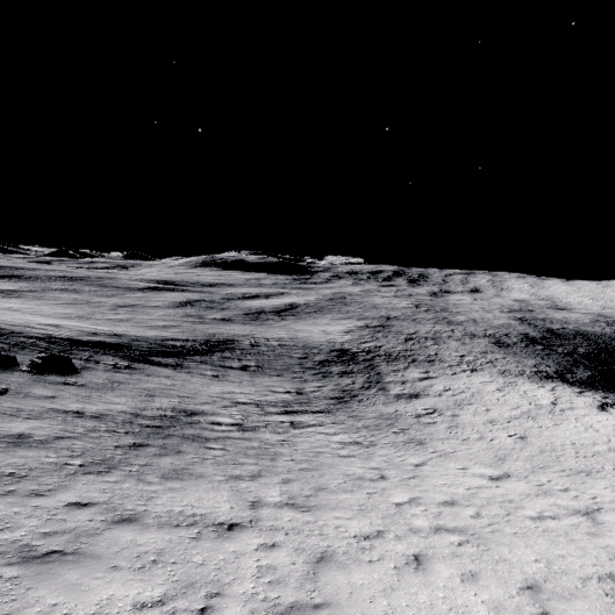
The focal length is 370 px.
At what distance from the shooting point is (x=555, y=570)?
8116 mm

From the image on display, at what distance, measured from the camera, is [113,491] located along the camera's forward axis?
8.75m

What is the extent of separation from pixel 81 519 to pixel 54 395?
1091 centimetres

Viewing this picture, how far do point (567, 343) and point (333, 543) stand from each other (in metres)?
60.8

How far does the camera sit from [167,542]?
7062 millimetres

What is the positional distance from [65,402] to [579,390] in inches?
1515

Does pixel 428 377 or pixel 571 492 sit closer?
pixel 571 492

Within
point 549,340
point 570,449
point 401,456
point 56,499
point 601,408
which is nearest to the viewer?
point 56,499

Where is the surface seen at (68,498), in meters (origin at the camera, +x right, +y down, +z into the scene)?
(-5.27, 4.22, 7.95)

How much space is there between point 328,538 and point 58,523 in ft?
18.2

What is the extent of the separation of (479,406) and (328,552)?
2265 cm

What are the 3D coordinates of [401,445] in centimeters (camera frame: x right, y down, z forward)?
(461, 688, 1827)

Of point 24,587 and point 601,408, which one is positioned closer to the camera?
point 24,587

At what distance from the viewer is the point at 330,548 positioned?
7.94 metres

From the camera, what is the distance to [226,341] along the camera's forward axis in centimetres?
4023

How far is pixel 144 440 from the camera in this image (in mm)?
13103

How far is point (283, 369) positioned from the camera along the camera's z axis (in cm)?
3281

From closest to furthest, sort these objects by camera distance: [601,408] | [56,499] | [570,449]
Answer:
[56,499], [570,449], [601,408]

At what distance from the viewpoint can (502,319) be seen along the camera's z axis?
231 ft

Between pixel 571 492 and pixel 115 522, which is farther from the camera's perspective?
pixel 571 492

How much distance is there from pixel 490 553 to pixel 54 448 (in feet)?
39.3

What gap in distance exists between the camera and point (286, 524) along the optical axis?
8785 mm

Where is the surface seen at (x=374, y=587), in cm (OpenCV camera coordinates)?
(122, 514, 672)
